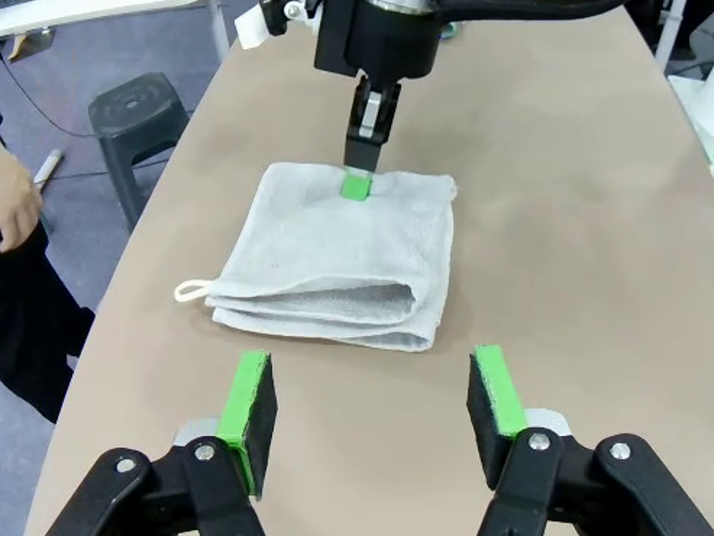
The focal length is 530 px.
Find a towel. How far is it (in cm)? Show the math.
Location: (346, 255)
Opposite edges: (235, 246), (449, 265)
Apparent size = √((449 − 235)² + (265 − 246)²) = 215 px
True size ≈ 18.6 cm
Distance = focal length × true size / apparent size = 530 × 18.6 / 215 = 45.9 cm
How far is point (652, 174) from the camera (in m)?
0.499
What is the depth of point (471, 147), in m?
0.530
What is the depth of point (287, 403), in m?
0.362
